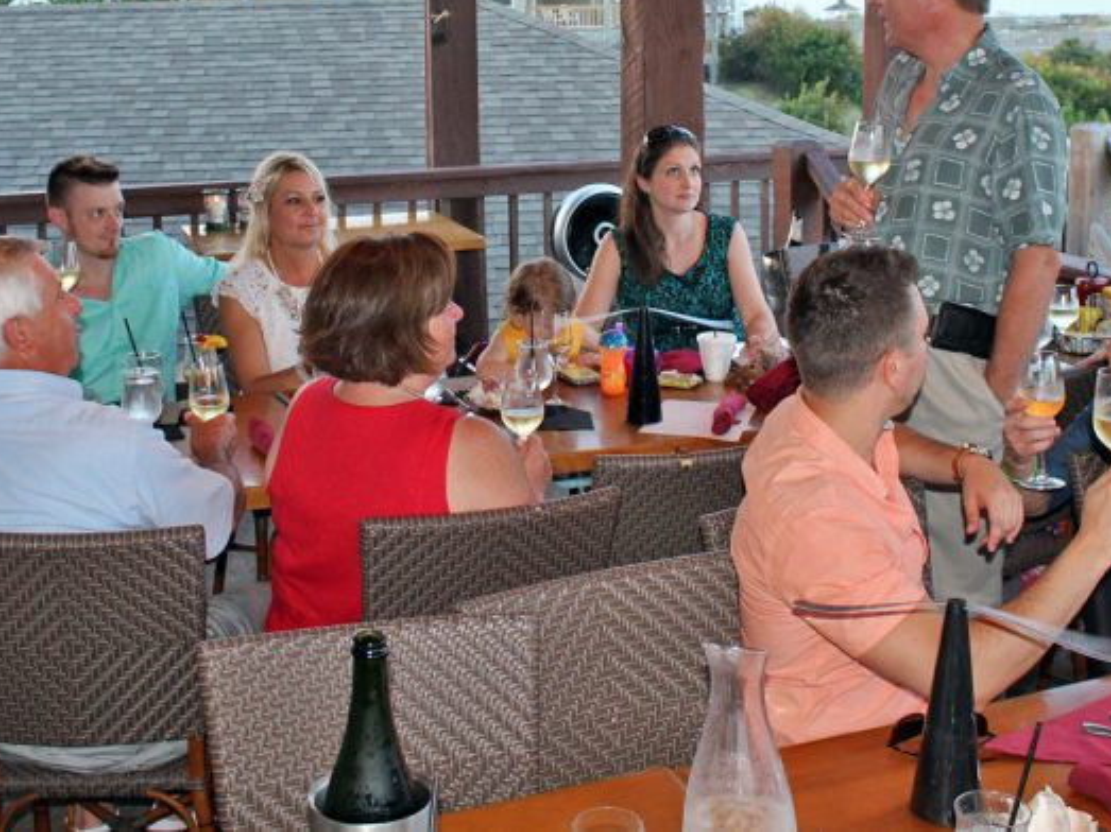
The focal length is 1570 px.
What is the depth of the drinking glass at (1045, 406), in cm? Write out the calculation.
Edges: (1040, 350), (1042, 491)
True size ~ 23.7 cm
Size in pixels = sqrt((1042 - 1040)**2 + (491 - 350)**2) = 141 px
Distance = focal length * true size / size in pixels = 1570 * 23.7 / 141 = 263.9 cm
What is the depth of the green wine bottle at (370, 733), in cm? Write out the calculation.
Edges: (370, 628), (369, 831)
True size ~ 19.2 cm
Size in pixels = sqrt((370 - 369)**2 + (831 - 628)**2) = 203 px
Distance = focal length * true size / size in pixels = 1570 * 19.2 / 203 = 148.5 cm
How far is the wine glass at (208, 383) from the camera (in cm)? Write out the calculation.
Edges: (209, 346), (208, 421)
True size ~ 15.8 cm
Size in pixels = sqrt((209 - 208)**2 + (421 - 346)**2) = 75 px
Distance = focal length * true size / size in pixels = 1570 * 15.8 / 75 = 330.7 cm
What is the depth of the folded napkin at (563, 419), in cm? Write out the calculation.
Edges: (542, 418), (593, 420)
True size ~ 12.0 cm
Size in pixels = sqrt((593 - 542)**2 + (420 - 418)**2) = 51 px
Distance = focal length * true size / size in pixels = 1570 * 12.0 / 51 = 369.4 cm
